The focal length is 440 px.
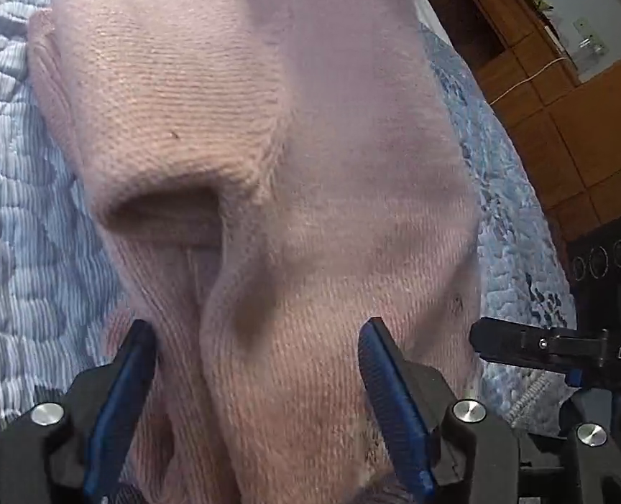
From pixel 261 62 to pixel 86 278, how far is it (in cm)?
11.6

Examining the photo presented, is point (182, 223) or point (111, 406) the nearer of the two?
point (111, 406)

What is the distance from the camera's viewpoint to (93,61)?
0.379 ft

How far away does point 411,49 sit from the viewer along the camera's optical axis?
0.206 metres

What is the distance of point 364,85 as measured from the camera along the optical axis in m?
0.195

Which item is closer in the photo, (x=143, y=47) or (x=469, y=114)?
(x=143, y=47)

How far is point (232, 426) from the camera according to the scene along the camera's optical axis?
0.117 metres

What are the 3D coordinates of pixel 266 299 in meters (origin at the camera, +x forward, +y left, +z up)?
(0.142, 0.014, -0.015)

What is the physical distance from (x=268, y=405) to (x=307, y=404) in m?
0.018

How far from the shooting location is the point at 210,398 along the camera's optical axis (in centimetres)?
12.2

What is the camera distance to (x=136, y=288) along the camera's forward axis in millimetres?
117

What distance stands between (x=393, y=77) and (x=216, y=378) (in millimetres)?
159

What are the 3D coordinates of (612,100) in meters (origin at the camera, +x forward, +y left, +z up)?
(1.299, -1.151, 0.521)

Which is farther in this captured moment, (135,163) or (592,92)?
(592,92)

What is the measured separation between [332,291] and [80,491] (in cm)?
11.9

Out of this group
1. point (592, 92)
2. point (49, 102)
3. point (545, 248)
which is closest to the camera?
point (49, 102)

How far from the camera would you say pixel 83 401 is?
8.2 centimetres

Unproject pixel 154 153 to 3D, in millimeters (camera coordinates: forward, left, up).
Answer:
(104, 39, 25)

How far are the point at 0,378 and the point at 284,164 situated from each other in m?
0.132

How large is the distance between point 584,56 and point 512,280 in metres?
2.018

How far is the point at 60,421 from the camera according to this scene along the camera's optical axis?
7.2 centimetres

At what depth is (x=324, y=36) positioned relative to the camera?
19.3 cm

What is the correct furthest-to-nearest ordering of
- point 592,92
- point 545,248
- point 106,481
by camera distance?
point 592,92, point 545,248, point 106,481
